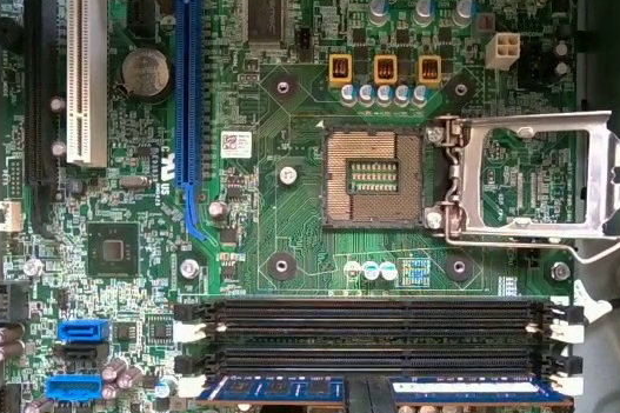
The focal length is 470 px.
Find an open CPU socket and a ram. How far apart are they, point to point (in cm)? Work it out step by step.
Open CPU socket: pixel (370, 178), depth: about 19.6 cm
Ram: pixel (273, 387), depth: about 18.3 cm
Difference across the image: about 9.3 cm
Depth difference = 19.6 - 18.3 = 1.3 cm
Distance = sqrt(difference across the image^2 + depth difference^2) = sqrt(9.3^2 + 1.3^2) = 9.4 cm
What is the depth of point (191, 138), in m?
0.187
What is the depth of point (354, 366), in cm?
19.2
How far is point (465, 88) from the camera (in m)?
0.196
